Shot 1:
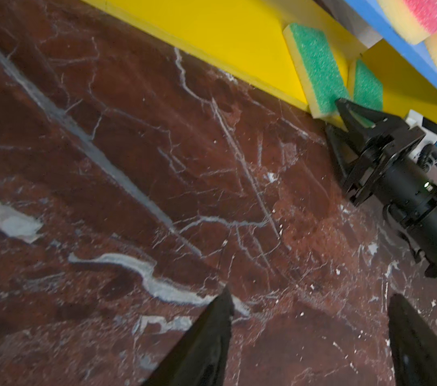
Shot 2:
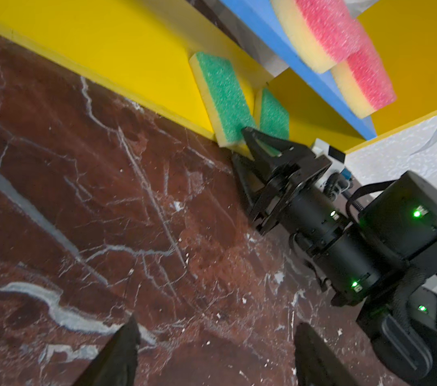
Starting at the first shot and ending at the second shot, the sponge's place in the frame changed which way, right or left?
Left

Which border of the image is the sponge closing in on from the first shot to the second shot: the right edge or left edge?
Left edge

